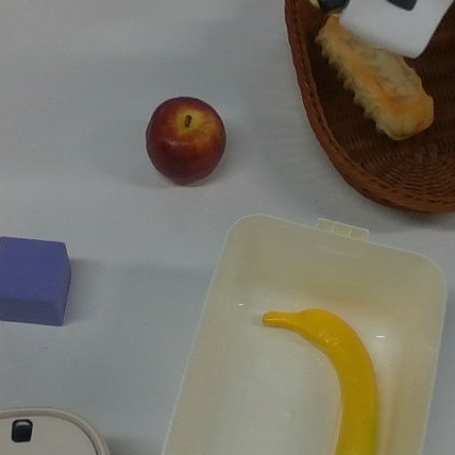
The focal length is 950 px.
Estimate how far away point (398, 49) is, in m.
0.671
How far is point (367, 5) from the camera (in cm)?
66.0
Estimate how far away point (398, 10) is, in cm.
65.9
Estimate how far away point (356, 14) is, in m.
0.662
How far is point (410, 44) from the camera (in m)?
0.666
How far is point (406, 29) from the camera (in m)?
0.662
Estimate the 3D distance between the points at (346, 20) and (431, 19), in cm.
5.8
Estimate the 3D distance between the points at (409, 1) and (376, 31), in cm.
2.9
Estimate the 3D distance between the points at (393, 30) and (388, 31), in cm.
0.4
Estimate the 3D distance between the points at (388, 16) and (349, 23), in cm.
2.7
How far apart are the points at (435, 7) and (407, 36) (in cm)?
2.6
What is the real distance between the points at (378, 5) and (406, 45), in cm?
3.4
